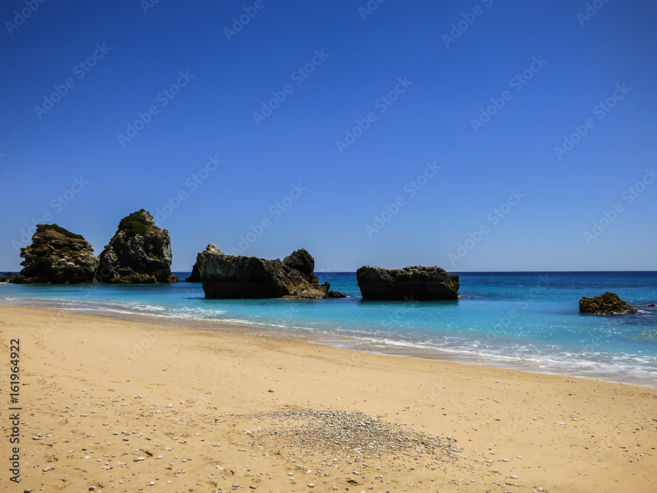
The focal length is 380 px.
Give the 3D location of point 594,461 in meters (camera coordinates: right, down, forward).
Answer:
(3.53, 2.85, 5.11)

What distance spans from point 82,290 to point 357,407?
53.5 meters

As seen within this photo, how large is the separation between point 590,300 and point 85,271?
257 ft

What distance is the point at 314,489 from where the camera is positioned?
13.2 ft

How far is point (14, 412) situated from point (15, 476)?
1.75m

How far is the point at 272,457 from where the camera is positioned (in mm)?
4598

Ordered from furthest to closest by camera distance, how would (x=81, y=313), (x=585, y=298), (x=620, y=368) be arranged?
1. (x=585, y=298)
2. (x=81, y=313)
3. (x=620, y=368)

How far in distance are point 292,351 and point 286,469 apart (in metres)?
7.63

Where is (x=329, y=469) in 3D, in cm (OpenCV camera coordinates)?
(1, 254, 439)

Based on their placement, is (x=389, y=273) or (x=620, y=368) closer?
(x=620, y=368)

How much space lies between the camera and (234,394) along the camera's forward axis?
23.3 feet

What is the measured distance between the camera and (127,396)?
6.36 metres

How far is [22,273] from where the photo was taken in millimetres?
72562

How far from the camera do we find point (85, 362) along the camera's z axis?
855 cm

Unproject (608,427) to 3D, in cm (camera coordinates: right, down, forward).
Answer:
(457, 296, 629)

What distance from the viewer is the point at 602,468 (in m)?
4.95

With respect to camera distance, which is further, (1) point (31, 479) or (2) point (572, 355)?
(2) point (572, 355)

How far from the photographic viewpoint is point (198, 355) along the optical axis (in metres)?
10.4

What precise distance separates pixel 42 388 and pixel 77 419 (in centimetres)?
162

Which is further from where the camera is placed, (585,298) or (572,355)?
(585,298)

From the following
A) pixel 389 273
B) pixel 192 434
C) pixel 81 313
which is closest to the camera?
pixel 192 434

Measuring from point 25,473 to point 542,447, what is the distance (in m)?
6.28

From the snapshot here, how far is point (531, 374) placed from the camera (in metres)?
9.56
